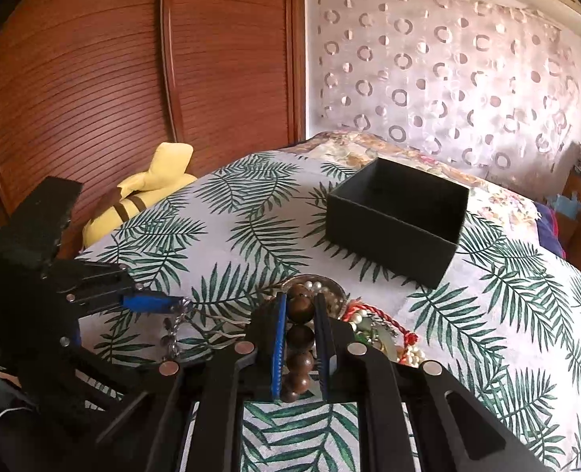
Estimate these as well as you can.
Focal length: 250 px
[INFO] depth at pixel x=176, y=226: 30 centimeters.
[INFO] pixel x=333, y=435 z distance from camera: 11 centimeters.
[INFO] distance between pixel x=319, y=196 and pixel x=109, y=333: 30 centimeters.
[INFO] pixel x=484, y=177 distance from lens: 148 centimeters.
